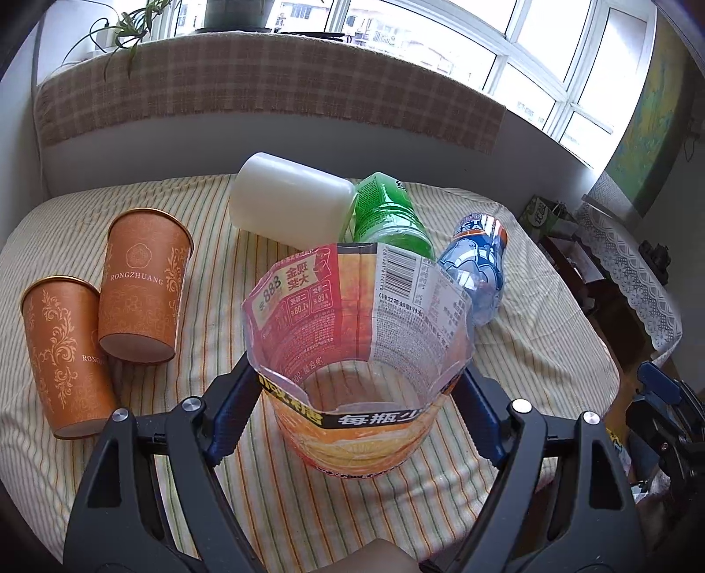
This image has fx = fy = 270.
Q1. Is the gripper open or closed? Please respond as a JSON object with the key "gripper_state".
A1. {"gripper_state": "open"}

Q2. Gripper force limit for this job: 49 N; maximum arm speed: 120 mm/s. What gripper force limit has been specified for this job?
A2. 49 N

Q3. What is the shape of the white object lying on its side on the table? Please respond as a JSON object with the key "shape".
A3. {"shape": "cylindrical"}

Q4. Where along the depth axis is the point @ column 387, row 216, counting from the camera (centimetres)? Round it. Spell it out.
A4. Twenty-one centimetres

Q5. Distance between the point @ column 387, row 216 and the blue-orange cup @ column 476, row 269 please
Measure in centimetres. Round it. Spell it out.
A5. Eight centimetres

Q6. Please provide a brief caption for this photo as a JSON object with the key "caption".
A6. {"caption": "A robotic gripper at a cloth-covered table with assorted cups and containers near a window"}

